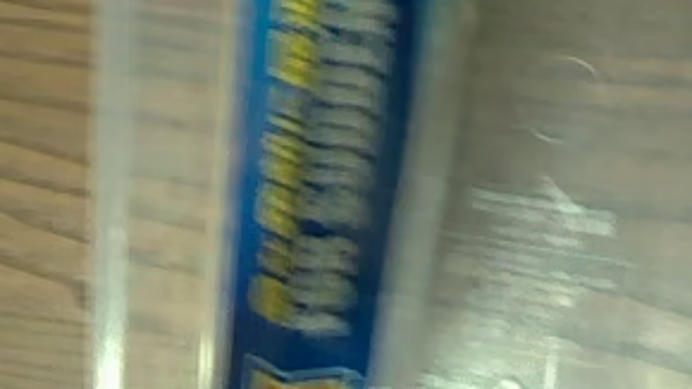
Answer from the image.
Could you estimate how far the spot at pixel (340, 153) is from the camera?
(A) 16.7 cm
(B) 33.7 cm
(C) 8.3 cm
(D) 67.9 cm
(C) 8.3 cm
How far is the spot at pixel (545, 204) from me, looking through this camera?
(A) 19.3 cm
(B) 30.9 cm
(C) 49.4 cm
(A) 19.3 cm
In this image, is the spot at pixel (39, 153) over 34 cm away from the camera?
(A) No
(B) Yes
(A) No
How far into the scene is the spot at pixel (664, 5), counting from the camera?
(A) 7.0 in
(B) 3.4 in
(A) 7.0 in
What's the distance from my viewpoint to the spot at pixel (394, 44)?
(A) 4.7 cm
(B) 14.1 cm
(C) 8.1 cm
(C) 8.1 cm
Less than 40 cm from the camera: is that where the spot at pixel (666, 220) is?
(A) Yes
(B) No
(A) Yes
